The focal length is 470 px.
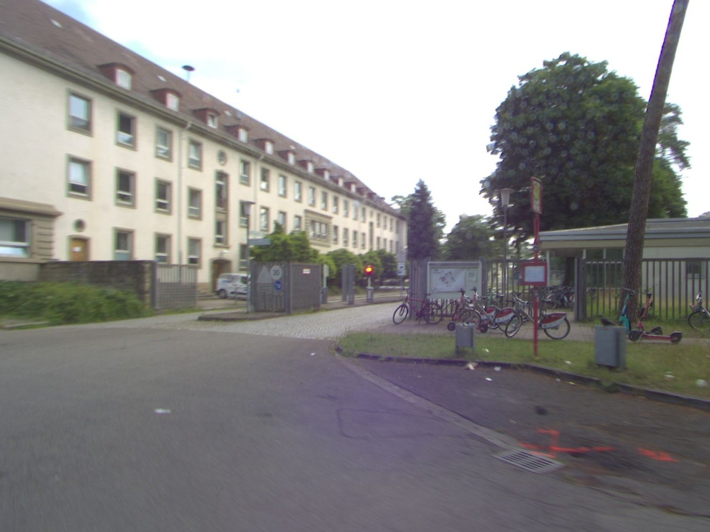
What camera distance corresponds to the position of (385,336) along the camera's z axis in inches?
461

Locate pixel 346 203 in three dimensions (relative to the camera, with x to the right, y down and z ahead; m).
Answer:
(-0.96, -7.69, 60.92)

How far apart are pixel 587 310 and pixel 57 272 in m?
25.2

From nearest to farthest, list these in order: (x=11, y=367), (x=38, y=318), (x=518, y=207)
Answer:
(x=11, y=367) < (x=38, y=318) < (x=518, y=207)

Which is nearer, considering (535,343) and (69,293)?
(535,343)

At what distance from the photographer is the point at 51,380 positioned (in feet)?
24.2

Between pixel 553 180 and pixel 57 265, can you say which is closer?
pixel 57 265

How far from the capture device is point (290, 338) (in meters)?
12.9

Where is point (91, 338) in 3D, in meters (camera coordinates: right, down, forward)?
(-6.47, 1.72, 12.29)

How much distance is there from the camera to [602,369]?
7241 millimetres

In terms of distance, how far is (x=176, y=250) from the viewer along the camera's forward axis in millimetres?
34209

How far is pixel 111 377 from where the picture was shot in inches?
306

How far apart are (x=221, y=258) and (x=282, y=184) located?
15.9 m

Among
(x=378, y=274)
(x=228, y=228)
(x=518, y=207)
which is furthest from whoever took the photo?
(x=378, y=274)

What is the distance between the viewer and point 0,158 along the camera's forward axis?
79.3 feet

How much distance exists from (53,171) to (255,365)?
76.3ft

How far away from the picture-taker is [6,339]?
12.0m

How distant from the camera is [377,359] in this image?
971cm

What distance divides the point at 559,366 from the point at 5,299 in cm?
2131

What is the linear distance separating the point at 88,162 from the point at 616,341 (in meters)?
29.5

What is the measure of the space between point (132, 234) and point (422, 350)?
26248 millimetres

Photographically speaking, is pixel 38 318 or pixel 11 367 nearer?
pixel 11 367

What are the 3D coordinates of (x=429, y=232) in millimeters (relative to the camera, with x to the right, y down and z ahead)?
(12453, -5355, 78525)
